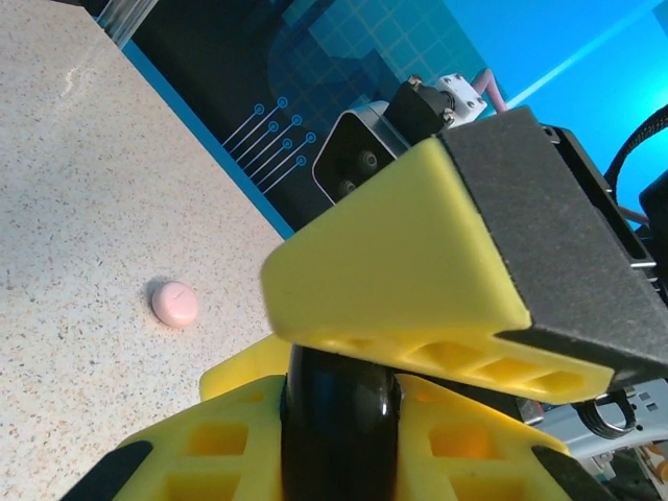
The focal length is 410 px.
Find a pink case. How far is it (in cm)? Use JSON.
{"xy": [174, 304], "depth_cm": 40.4}
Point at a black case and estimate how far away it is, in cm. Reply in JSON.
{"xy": [339, 418], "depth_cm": 6.8}
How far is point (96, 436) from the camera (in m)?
0.301
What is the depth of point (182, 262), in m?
0.471
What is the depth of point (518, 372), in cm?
7.0
